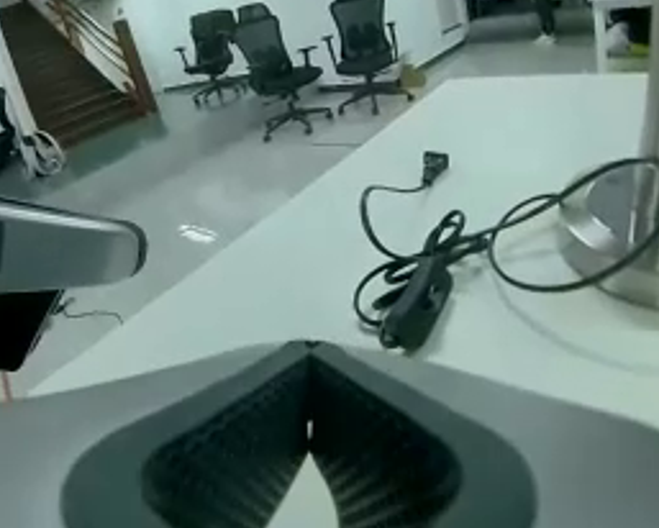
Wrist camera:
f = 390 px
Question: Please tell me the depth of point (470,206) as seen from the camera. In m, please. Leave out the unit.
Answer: 0.341

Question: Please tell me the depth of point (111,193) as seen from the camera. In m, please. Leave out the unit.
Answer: 3.027

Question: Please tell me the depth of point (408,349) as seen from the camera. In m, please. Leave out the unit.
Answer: 0.235

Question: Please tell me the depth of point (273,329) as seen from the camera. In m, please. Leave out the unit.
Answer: 0.280

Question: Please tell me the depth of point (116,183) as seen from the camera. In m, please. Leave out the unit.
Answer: 3.185

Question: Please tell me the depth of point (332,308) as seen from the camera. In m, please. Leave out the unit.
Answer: 0.283

